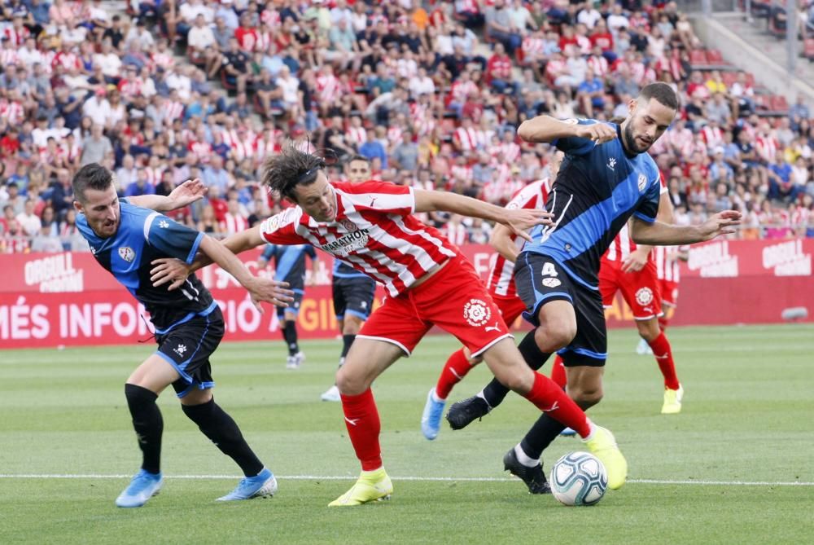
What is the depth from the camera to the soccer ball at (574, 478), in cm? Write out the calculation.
Opposite edges: (548, 479), (607, 479)
Physical size across the line of sight ≈ 32.0 cm
Size in pixels = 607 − 548 = 59 px
Focal length ≈ 2690 px
Distance from the camera = focal length × physical size ÷ size in pixels = 2690 × 32.0 ÷ 59 = 1459.0 cm
